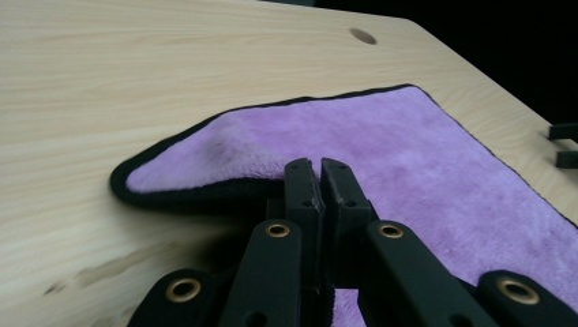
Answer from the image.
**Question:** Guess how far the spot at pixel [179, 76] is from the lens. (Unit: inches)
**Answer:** About 10.1 in from the camera.

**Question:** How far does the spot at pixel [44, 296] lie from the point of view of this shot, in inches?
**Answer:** Approximately 5.1 in.

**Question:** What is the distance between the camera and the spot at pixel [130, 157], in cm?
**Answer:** 18.7 cm, roughly.

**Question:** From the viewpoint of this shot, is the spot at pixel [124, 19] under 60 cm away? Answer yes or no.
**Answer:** yes

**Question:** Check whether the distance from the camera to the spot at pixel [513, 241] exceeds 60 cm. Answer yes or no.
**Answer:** no

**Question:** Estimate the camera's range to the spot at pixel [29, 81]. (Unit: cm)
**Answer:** Approximately 20.0 cm.

